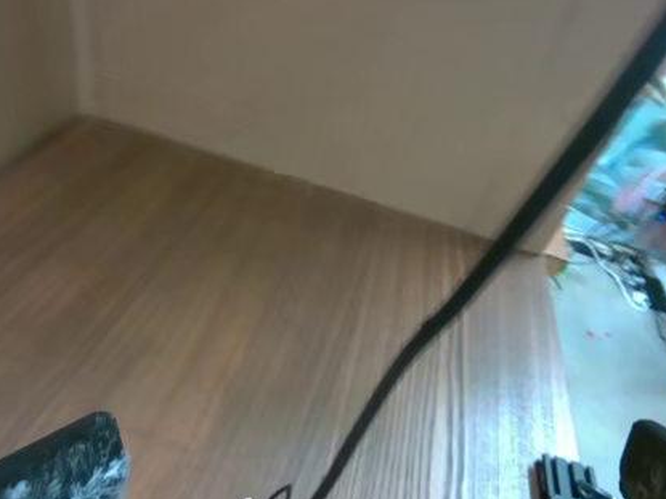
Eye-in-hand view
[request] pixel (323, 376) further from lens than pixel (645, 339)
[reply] Nope.
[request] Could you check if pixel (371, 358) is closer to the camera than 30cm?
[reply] Nope.
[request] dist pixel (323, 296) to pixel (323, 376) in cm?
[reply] 12.3
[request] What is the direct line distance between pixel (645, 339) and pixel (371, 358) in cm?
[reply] 184.8
